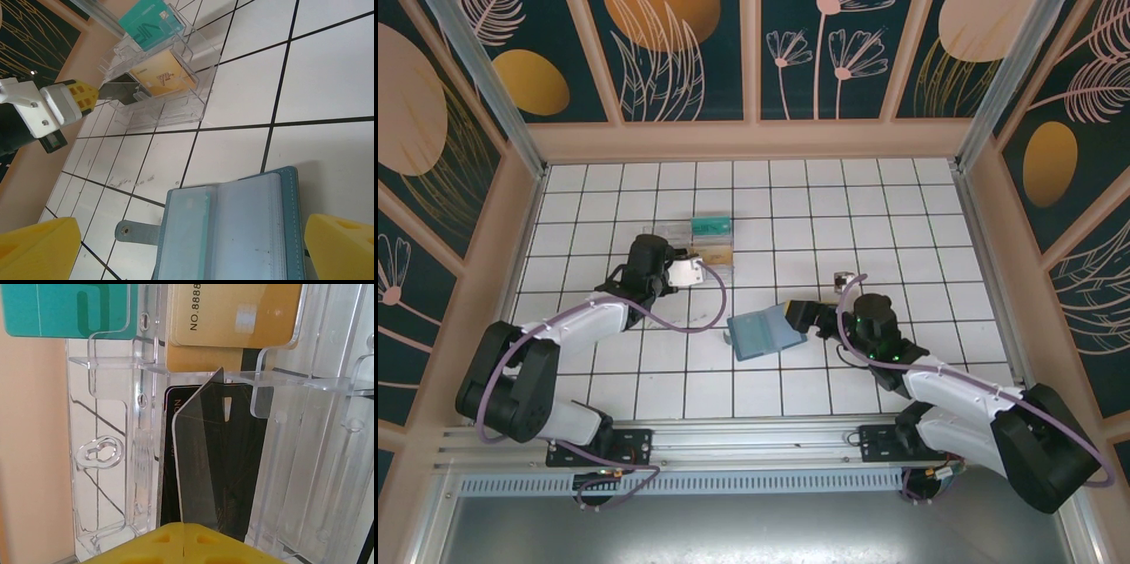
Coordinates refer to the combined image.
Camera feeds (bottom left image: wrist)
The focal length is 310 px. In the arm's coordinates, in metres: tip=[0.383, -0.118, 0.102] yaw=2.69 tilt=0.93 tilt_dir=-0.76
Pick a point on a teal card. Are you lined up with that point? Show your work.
Teal card: at (66, 288)
Where the gripper would land if lowered straight down: (329, 473)
Error right in the picture ≈ -0.068 m
Error up in the picture ≈ 0.083 m
Picture right, in the arm's axes = (cos(yaw), sin(yaw)) = (cos(2.69), sin(2.69)) = (-0.900, 0.436)
Picture up, in the arm's axes = (-sin(yaw), cos(yaw)) = (-0.436, -0.900)
Move = error right * picture right + error up * picture up = -0.068 * (-0.900, 0.436) + 0.083 * (-0.436, -0.900) = (0.025, -0.104) m
Goal = tip + move = (0.383, -0.118) + (0.025, -0.104) = (0.408, -0.222) m
Length of the move = sqrt(0.025^2 + (-0.104)^2) = 0.107 m
Lined up (within 0.02 m)? 0.107 >= 0.02, so no
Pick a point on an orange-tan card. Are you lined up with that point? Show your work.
Orange-tan card: at (235, 295)
Where the gripper would land if lowered straight down: (329, 473)
Error right in the picture ≈ -0.016 m
Error up in the picture ≈ 0.077 m
Picture right, in the arm's axes = (cos(yaw), sin(yaw)) = (cos(2.69), sin(2.69)) = (-0.900, 0.436)
Picture up, in the arm's axes = (-sin(yaw), cos(yaw)) = (-0.436, -0.900)
Move = error right * picture right + error up * picture up = -0.016 * (-0.900, 0.436) + 0.077 * (-0.436, -0.900) = (-0.019, -0.076) m
Goal = tip + move = (0.383, -0.118) + (-0.019, -0.076) = (0.364, -0.194) m
Length of the move = sqrt((-0.019)^2 + (-0.076)^2) = 0.078 m
Lined up (within 0.02 m)? 0.078 >= 0.02, so no
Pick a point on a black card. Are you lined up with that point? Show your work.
Black card: at (176, 407)
Where the gripper would land if lowered straight down: (329, 473)
Error right in the picture ≈ -0.029 m
Error up in the picture ≈ 0.036 m
Picture right, in the arm's axes = (cos(yaw), sin(yaw)) = (cos(2.69), sin(2.69)) = (-0.900, 0.436)
Picture up, in the arm's axes = (-sin(yaw), cos(yaw)) = (-0.436, -0.900)
Move = error right * picture right + error up * picture up = -0.029 * (-0.900, 0.436) + 0.036 * (-0.436, -0.900) = (0.010, -0.045) m
Goal = tip + move = (0.383, -0.118) + (0.010, -0.045) = (0.393, -0.163) m
Length of the move = sqrt(0.010^2 + (-0.045)^2) = 0.046 m
Lined up (within 0.02 m)? 0.046 >= 0.02, so no
